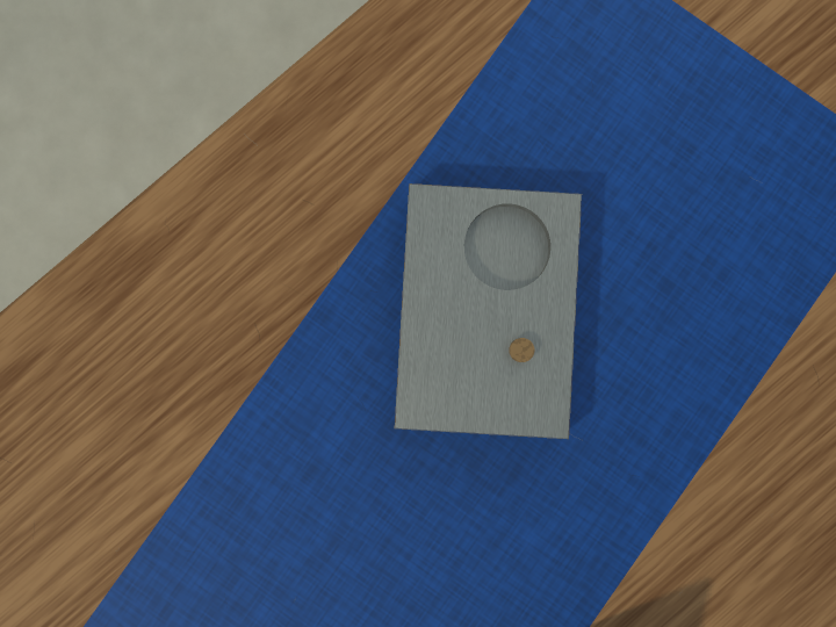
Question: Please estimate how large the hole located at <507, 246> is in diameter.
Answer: 0.04 m.

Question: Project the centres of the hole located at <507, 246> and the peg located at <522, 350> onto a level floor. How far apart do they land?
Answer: 0.05 m.

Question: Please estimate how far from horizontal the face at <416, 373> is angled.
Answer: 0°.

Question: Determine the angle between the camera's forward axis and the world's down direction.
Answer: 2°.

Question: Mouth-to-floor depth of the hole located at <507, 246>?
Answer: 0.01 m.

